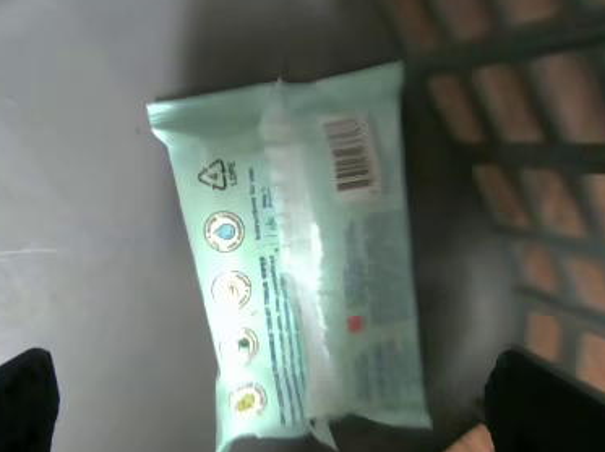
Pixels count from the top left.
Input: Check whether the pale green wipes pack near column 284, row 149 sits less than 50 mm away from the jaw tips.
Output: no
